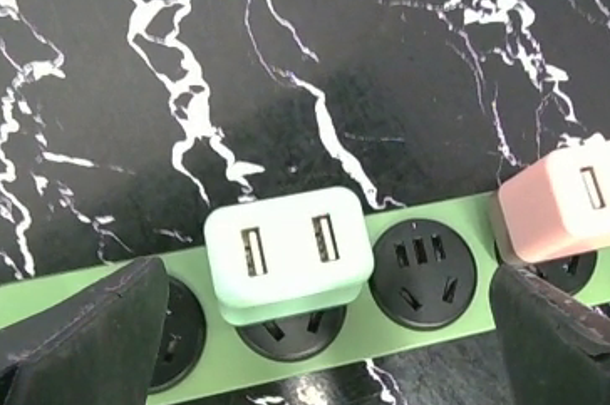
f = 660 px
Fingertips to the pink plug at (590, 196): how far?
A: 0.080 metres
B: 0.156 metres
C: 0.112 metres
A: 0.080 metres
Which way is the long green power strip at (228, 367), left or right of the gripper jaws?
A: left
B: right
A: left
How far ahead along the tool axis is the long green power strip at (228, 367) from the TCP, in m?
0.008 metres
